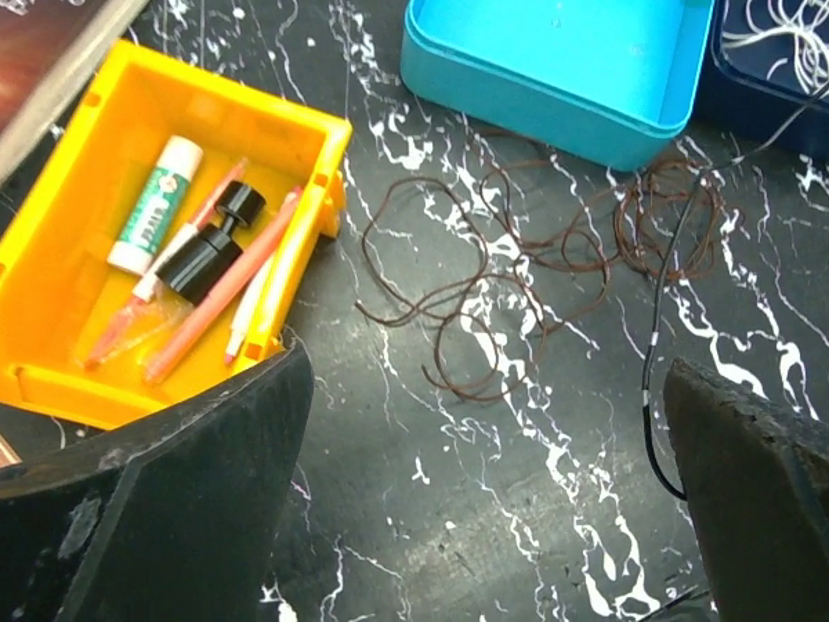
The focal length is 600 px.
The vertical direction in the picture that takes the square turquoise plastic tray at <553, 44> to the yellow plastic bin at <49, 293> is down.
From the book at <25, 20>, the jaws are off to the right as seen in the photo.
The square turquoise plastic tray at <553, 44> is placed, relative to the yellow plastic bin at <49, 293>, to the right in this shot.
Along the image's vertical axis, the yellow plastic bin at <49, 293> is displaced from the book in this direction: down.
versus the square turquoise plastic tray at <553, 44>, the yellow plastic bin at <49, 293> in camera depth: closer
